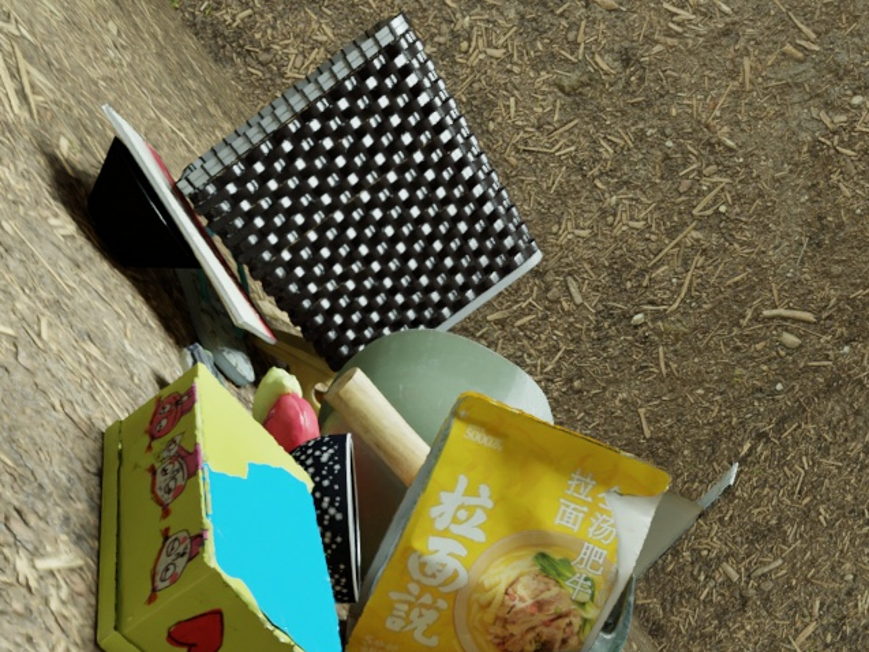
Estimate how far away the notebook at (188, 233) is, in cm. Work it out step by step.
Edge pixels: (107, 105), (257, 337)
Actual span ≈ 23.8 cm
Span in pixels = sqrt((257 - 107)^2 + (337 - 105)^2) = 276 px
Focal length ≈ 1250 px
Distance from the camera = focal length * actual span / span in pixels = 1250 * 23.8 / 276 = 107.8 cm
